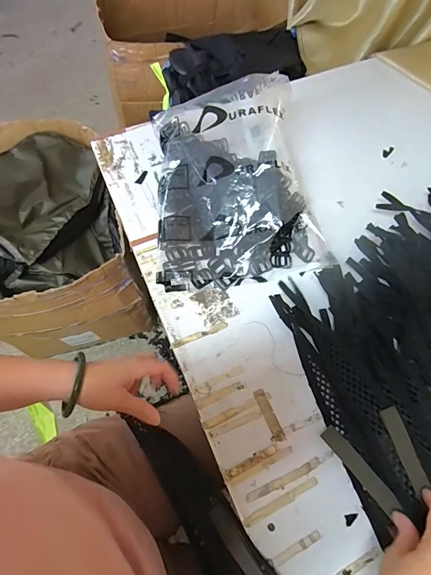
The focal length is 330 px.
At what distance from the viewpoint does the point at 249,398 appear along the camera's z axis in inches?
17.80

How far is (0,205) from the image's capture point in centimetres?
77.6

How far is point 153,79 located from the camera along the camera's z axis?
45.67 inches

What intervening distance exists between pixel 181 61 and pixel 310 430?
0.96 meters

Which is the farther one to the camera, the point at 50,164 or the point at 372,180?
the point at 50,164

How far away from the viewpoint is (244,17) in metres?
1.33

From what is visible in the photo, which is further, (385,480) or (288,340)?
(288,340)

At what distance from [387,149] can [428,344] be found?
1.346ft

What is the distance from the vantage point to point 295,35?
1039 millimetres

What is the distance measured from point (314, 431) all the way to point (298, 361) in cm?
9.2

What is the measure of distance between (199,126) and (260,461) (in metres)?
0.50

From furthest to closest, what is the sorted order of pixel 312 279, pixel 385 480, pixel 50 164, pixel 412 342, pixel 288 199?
pixel 50 164
pixel 288 199
pixel 312 279
pixel 412 342
pixel 385 480

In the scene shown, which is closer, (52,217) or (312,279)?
(312,279)

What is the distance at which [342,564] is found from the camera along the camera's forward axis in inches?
14.67

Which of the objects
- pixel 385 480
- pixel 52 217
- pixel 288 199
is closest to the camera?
pixel 385 480

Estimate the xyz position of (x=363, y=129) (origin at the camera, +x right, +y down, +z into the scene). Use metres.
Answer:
(0.300, -0.320, 0.671)

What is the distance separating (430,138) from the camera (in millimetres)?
649

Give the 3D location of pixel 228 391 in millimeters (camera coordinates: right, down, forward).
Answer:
(18, 142, 453)

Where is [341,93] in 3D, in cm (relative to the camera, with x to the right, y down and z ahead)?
(26.9, -41.3, 70.8)

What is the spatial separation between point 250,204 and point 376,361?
284 millimetres

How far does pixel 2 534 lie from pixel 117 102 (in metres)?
1.36

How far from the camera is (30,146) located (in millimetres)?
977

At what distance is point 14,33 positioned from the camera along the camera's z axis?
2030mm
